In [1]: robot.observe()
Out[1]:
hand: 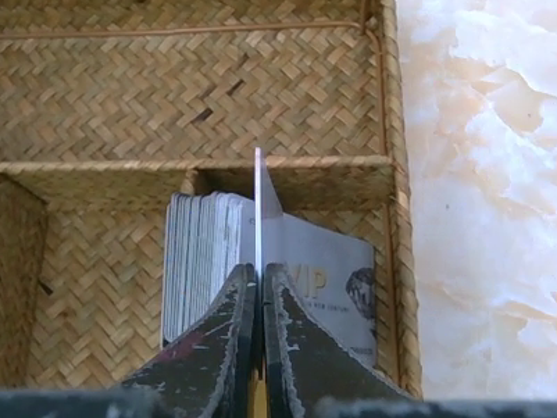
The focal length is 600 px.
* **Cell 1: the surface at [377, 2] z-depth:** 28.3 cm
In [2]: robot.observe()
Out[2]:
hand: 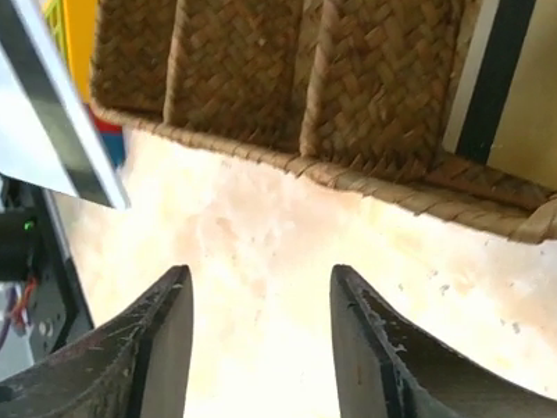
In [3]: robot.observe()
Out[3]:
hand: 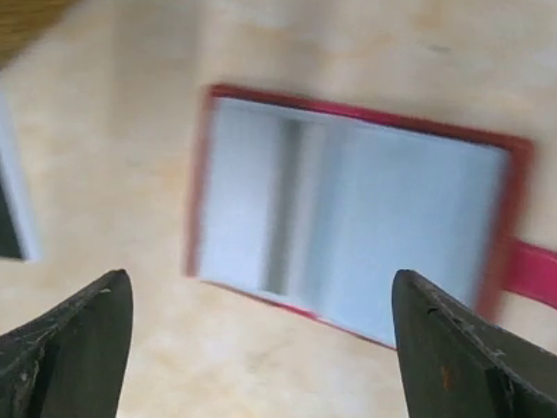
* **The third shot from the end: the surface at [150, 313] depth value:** 27.6 cm
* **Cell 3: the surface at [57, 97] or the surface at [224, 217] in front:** The surface at [224, 217]
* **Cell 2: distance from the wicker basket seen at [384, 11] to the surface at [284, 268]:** 13.5 cm
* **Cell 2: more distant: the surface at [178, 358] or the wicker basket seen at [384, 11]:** The wicker basket seen at [384, 11]
